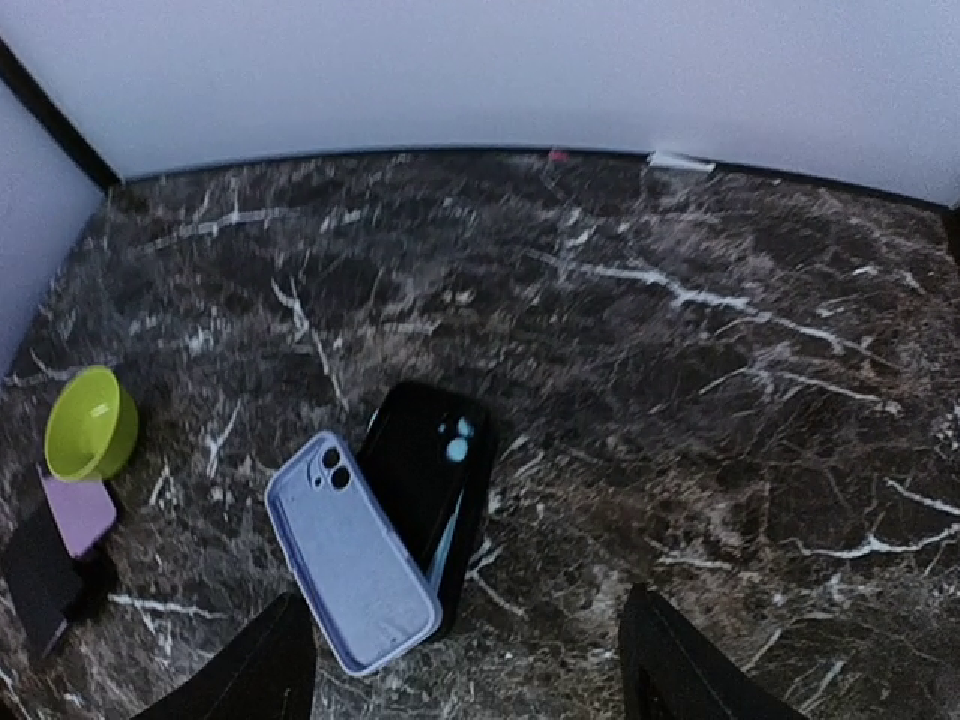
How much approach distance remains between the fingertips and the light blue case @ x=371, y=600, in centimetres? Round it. Roughly 13 centimetres ahead of the tips.
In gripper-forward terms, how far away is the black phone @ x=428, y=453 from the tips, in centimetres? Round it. 20 centimetres in the pointing direction.
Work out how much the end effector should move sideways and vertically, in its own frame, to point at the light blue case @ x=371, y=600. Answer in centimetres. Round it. You'd move 6 centimetres left and 16 centimetres down.
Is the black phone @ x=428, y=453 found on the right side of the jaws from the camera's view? No
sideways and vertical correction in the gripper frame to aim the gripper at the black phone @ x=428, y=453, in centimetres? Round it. Shift 3 centimetres left and 10 centimetres down.
